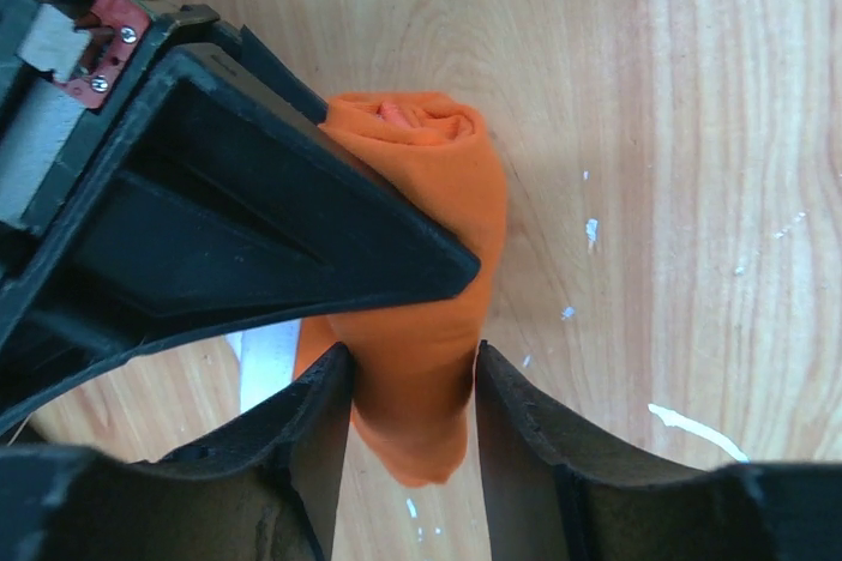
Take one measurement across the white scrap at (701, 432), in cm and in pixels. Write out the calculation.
True size ≈ 3.2 cm
Edges: (648, 407), (746, 454)
Size in the image = sqrt((746 - 648)^2 + (454 - 407)^2) = 109 px
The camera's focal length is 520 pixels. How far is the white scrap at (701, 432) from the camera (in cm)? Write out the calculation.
Distance from the camera = focal length * true size / size in the image = 520 * 3.2 / 109 = 15.3 cm
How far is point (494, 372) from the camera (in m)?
0.117
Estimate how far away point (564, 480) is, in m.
0.060
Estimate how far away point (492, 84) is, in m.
0.144
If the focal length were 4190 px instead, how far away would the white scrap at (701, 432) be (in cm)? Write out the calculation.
Distance from the camera = focal length * true size / size in the image = 4190 * 3.2 / 109 = 123.0 cm
